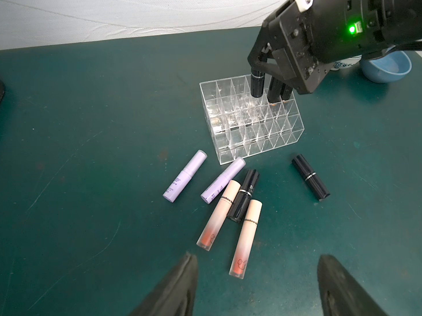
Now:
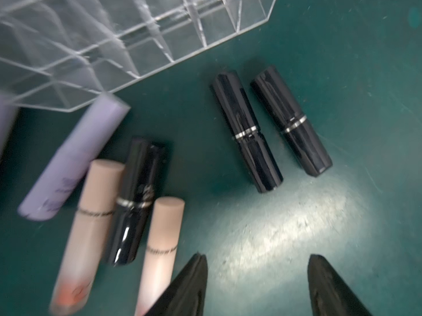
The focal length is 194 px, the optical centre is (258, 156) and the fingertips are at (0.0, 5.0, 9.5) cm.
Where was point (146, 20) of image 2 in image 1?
[255, 137]
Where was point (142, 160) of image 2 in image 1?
[250, 176]
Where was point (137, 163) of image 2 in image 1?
[249, 179]
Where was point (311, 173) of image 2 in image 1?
[319, 196]
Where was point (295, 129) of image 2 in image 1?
[311, 177]
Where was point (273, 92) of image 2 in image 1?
[301, 162]
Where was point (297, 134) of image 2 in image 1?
[312, 179]
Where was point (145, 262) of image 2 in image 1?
[243, 225]
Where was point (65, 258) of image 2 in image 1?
[211, 219]
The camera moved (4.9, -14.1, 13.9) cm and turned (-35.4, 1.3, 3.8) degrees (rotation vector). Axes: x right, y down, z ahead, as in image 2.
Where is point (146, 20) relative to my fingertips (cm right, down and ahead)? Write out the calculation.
Same point in image 1: (255, 137)
Lens distortion: small
Without the rotation = (255, 137) rotated by (35.4, -1.3, -3.8) degrees = (242, -12)
Parallax in x = 242 - 146 = 96 px
Pixels from centre = 242 - 258 = -16 px
Depth = (focal length × move right - pixels from centre × move ahead) / parallax = (194 × 4.9 - (-16) × 13.9) / 96 = (950.6 - (-222.4)) / 96 = 1173 / 96 = 12.2 cm
Right of the camera ≈ -7.0 cm
Down from the camera ≈ -8.1 cm
From the fingertips = (right, down, depth) - fingertips = (-7.0, -8.1, 12.2) - (0.0, 5.0, 9.5) = (-7.0, -13.1, 2.7) cm
Is that point where the fingertips would close? no
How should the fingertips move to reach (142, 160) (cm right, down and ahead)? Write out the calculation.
Same point in image 1: (250, 176)
Lens distortion: small
Without the rotation = (250, 176) rotated by (35.4, -1.3, -3.8) degrees = (241, 47)
Parallax in y = 47 - 160 = -113 px
Pixels from centre = 47 - 156 = -109 px
Depth = (focal length × move down - pixels from centre × move ahead) / parallax = (194 × (-14.1) - (-109) × 13.9) / (-113) = (-2735.4 - (-1515.1)) / (-113) = -1220.3 / (-113) = 10.8 cm
Right of the camera = (x - centre x) × depth / focal length = (142 - 258) × 10.8 / 194 = -6.5 cm
Down from the camera = (y - centre y) × depth / focal length = (160 - 156) × 10.8 / 194 = 0.2 cm
From the fingertips = (right, down, depth) - fingertips = (-6.5, 0.2, 10.8) - (0.0, 5.0, 9.5) = (-6.5, -4.8, 1.3) cm
Is that point where the fingertips would close? no
